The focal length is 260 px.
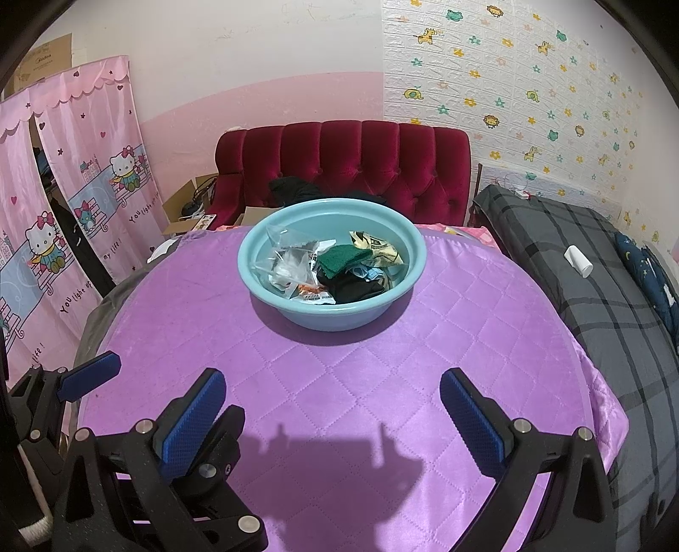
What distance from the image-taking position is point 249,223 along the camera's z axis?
111.8 centimetres

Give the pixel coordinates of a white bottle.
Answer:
[578, 261]

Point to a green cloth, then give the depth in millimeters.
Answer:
(341, 257), 352 millimeters

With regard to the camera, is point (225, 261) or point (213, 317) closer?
point (213, 317)

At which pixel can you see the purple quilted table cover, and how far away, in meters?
(446,331), 0.357 meters

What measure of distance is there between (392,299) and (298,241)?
239mm

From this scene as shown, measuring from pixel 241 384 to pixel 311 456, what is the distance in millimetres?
133

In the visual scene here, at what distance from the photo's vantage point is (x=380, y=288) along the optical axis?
0.359m

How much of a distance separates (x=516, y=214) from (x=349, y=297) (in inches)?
42.85

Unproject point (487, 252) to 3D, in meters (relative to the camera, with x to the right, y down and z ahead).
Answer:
(0.315, -0.088, 0.468)

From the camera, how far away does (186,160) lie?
1216 millimetres

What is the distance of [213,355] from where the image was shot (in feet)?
1.148

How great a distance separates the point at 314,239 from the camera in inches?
18.73

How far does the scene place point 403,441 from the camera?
258 millimetres

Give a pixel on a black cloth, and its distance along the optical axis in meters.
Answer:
(354, 291), 0.370 meters

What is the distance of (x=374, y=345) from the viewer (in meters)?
0.354

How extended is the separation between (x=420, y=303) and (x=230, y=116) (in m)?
1.342

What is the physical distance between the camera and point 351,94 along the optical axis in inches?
38.32

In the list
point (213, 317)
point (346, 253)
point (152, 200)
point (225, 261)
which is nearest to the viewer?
point (346, 253)

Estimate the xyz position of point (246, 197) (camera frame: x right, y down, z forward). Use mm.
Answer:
(-434, -477, 1166)

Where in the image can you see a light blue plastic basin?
(331, 316)

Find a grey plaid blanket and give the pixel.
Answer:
[594,297]

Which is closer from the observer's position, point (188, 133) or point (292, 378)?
point (292, 378)
